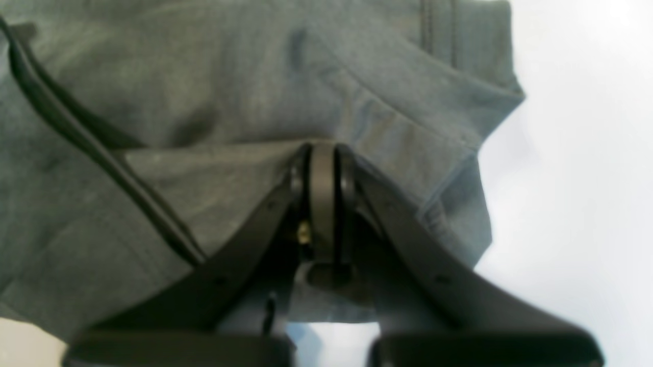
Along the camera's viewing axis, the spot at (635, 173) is 0.129 meters out.
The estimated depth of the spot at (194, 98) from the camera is 0.103 meters.
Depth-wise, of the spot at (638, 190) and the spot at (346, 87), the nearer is the spot at (346, 87).
